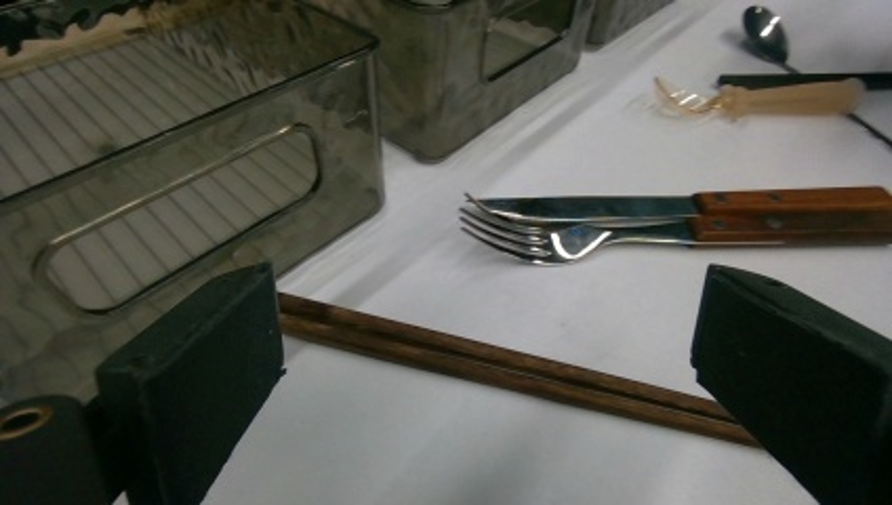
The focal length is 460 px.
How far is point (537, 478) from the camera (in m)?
0.142
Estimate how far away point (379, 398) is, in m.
0.156
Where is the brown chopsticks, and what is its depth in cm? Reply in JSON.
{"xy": [505, 369], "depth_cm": 16.2}
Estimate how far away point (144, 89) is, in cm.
26.6
